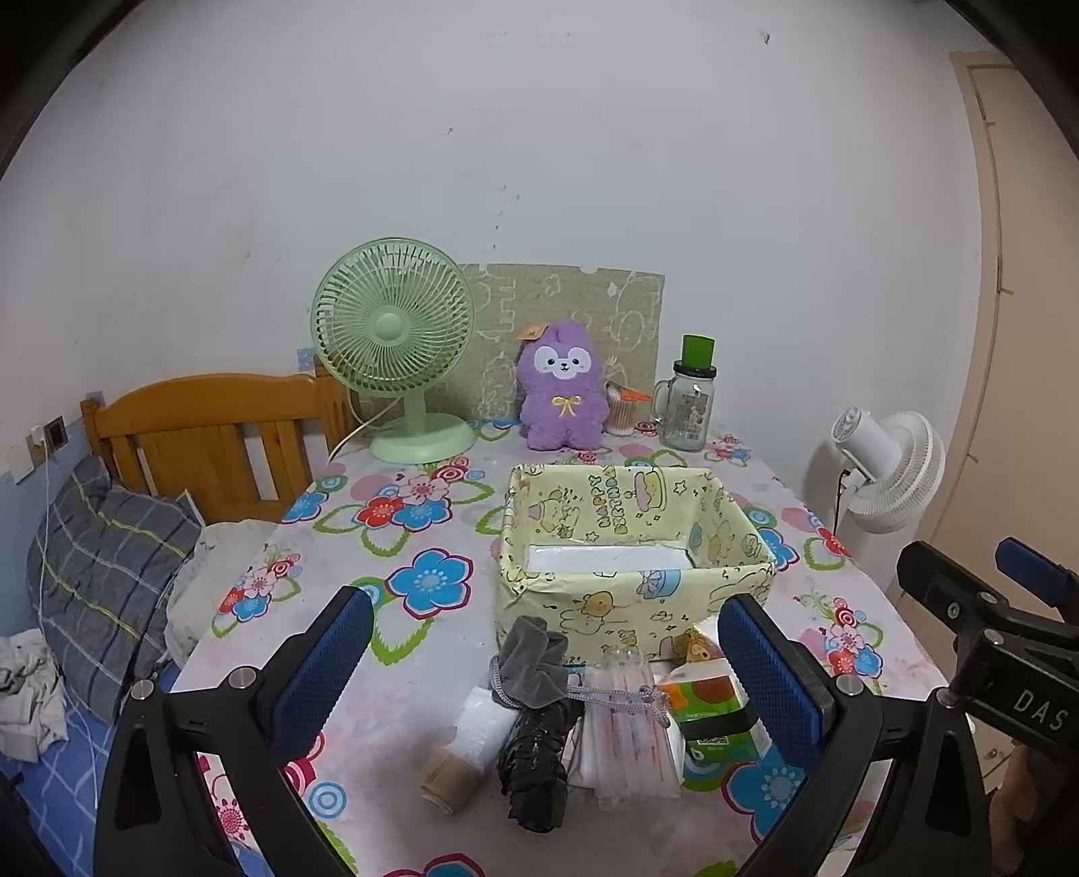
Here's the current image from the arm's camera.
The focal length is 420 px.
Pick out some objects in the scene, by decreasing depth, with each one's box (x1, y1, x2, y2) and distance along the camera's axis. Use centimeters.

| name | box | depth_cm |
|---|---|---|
| glass jar | [652, 360, 716, 452] | 63.9 |
| purple plush toy | [517, 321, 609, 451] | 63.5 |
| green desk fan | [311, 237, 475, 464] | 45.4 |
| yellow storage box | [496, 465, 775, 664] | 39.8 |

